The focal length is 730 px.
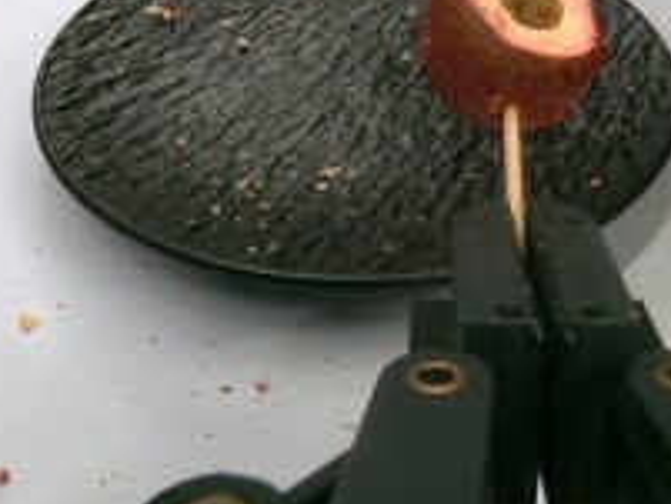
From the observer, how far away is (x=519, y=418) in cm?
7.7

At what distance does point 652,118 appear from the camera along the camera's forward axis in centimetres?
21.4

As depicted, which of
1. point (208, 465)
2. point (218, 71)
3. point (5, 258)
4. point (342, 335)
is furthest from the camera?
point (218, 71)

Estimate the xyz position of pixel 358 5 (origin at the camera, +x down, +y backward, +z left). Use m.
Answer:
(-0.099, -0.289, -0.010)

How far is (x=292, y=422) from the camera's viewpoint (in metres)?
0.175

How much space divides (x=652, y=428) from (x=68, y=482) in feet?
0.469

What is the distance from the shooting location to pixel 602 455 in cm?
7.4

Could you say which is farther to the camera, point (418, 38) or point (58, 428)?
point (418, 38)

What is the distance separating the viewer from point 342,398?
17.9cm

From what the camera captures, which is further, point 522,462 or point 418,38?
point 418,38

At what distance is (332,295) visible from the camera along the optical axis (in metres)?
0.201

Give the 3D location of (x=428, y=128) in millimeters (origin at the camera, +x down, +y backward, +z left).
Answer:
(-40, -234, -31)

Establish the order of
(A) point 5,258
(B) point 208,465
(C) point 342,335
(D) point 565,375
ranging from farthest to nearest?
(A) point 5,258
(C) point 342,335
(B) point 208,465
(D) point 565,375

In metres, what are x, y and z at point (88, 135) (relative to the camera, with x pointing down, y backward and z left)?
(-0.034, -0.221, 0.070)

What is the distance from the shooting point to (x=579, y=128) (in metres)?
0.222

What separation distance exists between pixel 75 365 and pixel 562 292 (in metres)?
0.144

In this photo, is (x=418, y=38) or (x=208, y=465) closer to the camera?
(x=208, y=465)

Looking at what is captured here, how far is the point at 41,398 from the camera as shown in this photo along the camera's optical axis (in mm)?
185

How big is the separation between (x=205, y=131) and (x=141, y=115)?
0.020 m

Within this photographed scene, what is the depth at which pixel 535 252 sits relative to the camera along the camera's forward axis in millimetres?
92

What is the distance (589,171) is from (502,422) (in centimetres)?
14.4

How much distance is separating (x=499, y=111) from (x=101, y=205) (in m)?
0.127

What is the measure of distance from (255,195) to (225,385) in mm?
55
